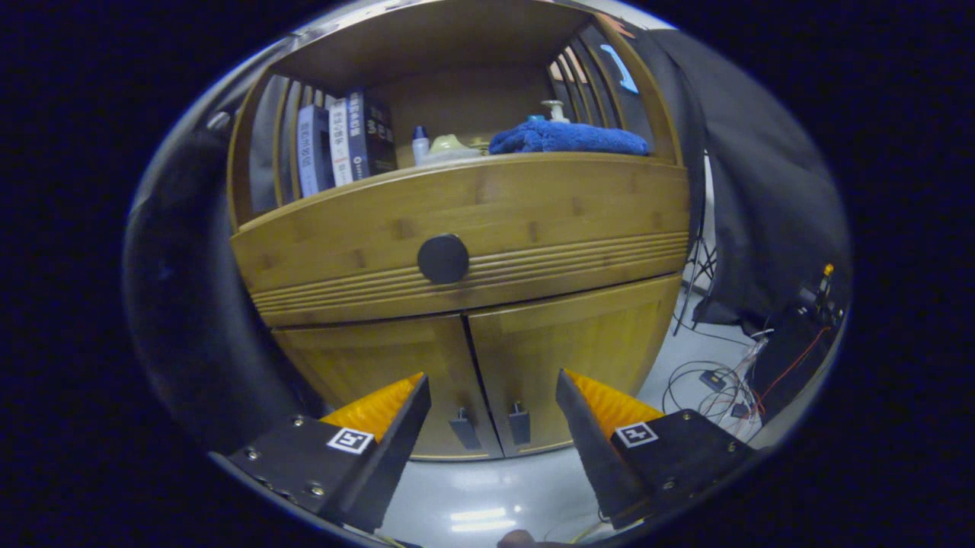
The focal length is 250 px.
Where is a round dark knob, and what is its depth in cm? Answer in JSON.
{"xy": [442, 259], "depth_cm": 19.0}
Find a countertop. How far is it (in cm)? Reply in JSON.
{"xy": [457, 163], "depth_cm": 17.9}
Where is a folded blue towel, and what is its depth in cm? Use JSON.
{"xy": [567, 138], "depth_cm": 21.1}
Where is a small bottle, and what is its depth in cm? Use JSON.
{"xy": [420, 144], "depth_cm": 37.6}
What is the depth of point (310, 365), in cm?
27.2
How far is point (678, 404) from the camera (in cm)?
56.4
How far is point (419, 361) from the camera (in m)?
0.270
